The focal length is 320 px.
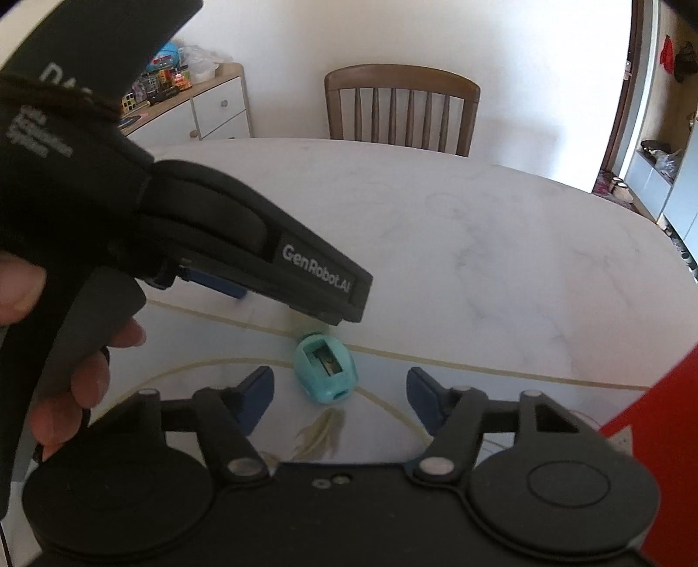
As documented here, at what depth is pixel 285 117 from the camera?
1003mm

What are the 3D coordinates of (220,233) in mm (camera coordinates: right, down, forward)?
(-27, -14, 68)

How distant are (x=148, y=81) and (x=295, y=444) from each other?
1.091m

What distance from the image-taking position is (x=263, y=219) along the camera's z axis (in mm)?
74

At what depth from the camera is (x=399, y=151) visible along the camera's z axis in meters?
0.365

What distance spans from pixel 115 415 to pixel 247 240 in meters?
0.059

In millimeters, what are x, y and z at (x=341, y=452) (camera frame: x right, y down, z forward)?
(-1, 77, 149)

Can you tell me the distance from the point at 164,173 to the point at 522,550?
0.100m

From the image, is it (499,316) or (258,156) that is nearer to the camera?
(499,316)

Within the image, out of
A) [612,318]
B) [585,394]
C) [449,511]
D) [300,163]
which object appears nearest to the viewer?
[449,511]

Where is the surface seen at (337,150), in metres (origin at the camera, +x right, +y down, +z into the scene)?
(-0.007, -0.182, 0.372)

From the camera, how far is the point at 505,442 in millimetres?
144

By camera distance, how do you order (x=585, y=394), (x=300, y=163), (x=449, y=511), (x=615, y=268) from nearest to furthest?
(x=449, y=511)
(x=585, y=394)
(x=615, y=268)
(x=300, y=163)

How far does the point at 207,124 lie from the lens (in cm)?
80.1

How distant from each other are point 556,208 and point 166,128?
824mm

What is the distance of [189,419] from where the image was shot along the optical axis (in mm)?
81

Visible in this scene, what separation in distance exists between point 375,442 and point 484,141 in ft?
3.469

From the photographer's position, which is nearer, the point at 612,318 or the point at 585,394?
the point at 585,394

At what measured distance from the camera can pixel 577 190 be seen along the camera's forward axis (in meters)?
0.320

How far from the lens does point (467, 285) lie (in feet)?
0.722

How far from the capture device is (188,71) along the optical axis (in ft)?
2.423

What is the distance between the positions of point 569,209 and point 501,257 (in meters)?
0.151

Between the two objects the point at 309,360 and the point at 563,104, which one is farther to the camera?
the point at 563,104
